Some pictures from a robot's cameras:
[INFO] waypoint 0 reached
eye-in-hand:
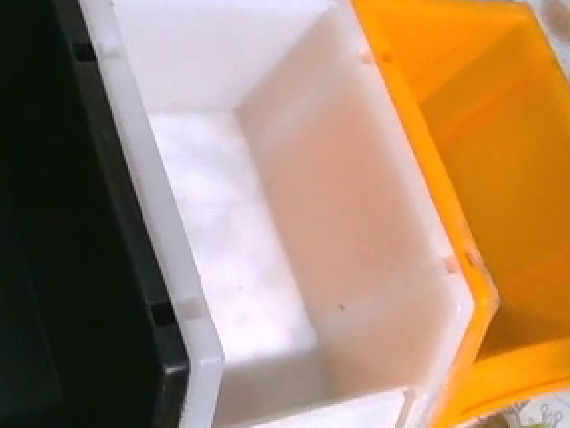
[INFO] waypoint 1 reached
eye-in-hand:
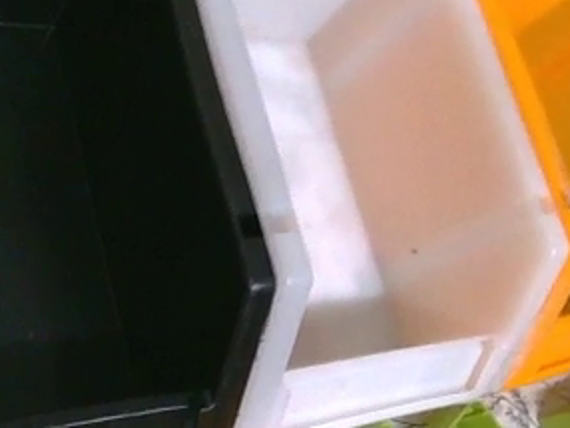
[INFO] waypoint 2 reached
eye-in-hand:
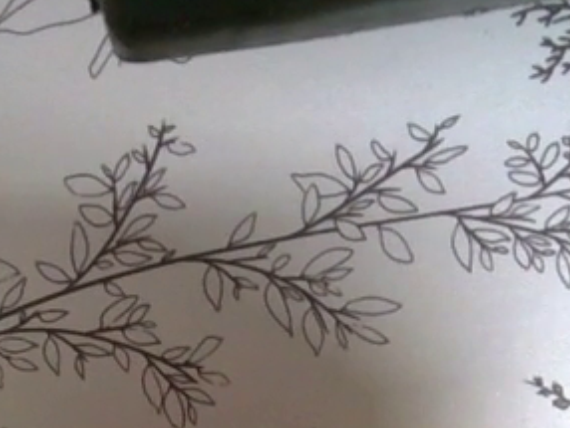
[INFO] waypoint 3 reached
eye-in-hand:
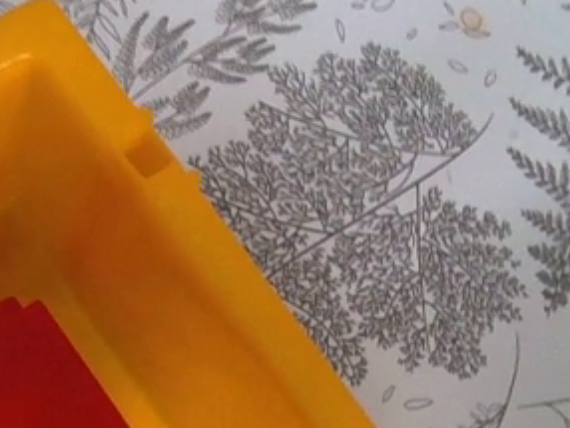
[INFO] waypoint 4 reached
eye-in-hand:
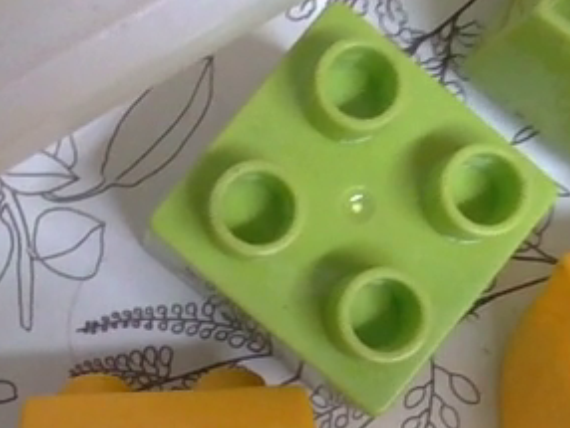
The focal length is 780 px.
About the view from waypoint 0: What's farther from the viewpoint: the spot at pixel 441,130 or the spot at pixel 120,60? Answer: The spot at pixel 441,130
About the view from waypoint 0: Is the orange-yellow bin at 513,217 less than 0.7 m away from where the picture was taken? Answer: Yes
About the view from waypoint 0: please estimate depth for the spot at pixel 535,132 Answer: ~0.400 m
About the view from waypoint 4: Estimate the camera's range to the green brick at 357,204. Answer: ~0.082 m
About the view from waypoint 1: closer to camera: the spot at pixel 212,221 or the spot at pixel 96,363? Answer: The spot at pixel 212,221
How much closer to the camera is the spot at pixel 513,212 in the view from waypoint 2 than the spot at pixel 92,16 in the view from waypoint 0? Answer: 0.157 m
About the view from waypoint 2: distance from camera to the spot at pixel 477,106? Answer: ~0.096 m
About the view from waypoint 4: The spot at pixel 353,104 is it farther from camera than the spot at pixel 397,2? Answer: No
